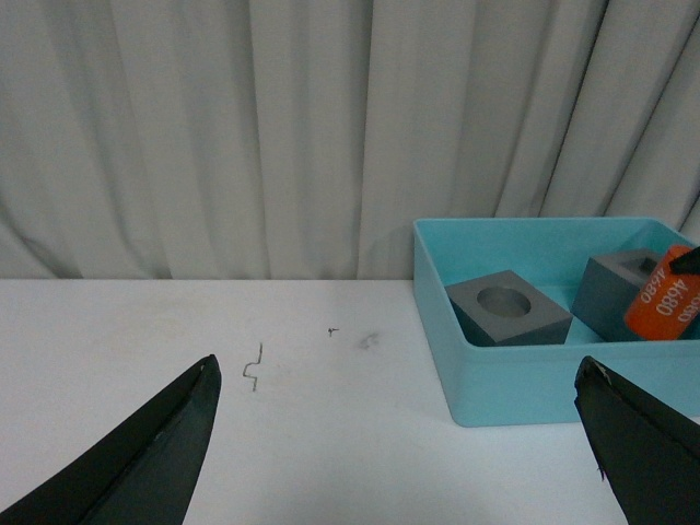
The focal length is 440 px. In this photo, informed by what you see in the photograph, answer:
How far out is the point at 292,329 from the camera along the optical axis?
1.686 ft

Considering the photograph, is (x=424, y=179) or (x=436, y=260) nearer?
(x=424, y=179)

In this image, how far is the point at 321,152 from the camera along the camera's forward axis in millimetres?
495

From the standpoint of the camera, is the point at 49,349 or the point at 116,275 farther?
the point at 116,275

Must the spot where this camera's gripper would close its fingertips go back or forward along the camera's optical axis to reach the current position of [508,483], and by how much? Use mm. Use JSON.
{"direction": "forward", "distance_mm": 251}

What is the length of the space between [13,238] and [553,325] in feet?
2.117

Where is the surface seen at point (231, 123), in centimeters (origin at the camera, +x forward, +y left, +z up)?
(47.4, 12.9, 15.9)

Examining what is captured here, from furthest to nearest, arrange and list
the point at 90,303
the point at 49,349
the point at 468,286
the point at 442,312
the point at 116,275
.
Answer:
1. the point at 116,275
2. the point at 90,303
3. the point at 49,349
4. the point at 468,286
5. the point at 442,312

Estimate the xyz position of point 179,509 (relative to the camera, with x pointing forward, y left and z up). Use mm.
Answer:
(84, 33, -46)

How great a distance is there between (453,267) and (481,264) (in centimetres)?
3.8

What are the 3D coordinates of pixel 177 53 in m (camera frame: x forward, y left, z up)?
(0.421, 0.167, 0.210)

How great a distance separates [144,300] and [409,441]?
0.381m

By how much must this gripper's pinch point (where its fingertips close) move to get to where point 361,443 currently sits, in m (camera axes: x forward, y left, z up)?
(0.283, -0.001, -0.133)

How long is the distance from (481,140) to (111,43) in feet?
1.324

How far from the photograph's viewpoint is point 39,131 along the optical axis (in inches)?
18.24

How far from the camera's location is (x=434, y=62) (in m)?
0.437

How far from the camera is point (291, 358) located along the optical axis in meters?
0.475

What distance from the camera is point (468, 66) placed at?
446mm

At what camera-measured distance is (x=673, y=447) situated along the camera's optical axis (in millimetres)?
74

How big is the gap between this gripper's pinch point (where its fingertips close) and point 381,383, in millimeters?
357

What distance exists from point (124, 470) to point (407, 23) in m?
0.441

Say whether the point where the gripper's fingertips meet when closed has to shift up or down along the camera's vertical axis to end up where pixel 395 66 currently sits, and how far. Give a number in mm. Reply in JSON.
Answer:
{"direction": "up", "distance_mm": 223}

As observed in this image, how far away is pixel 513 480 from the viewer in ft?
1.163

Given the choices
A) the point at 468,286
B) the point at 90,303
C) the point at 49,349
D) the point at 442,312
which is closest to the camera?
the point at 442,312

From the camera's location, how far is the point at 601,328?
0.501 metres

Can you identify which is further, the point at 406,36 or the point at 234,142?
the point at 234,142

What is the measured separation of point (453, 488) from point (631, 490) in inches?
11.74
